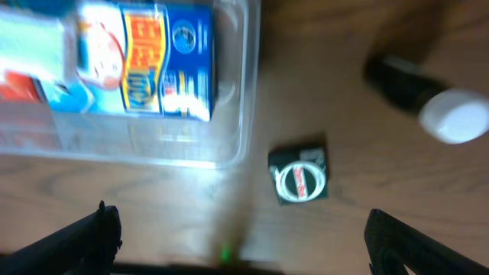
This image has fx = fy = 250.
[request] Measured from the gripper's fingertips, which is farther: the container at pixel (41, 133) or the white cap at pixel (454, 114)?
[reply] the container
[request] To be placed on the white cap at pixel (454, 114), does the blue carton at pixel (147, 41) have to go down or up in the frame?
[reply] down
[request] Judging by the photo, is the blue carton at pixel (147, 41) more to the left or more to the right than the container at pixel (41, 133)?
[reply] right
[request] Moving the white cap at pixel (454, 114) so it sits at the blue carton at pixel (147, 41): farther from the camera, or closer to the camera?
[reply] farther
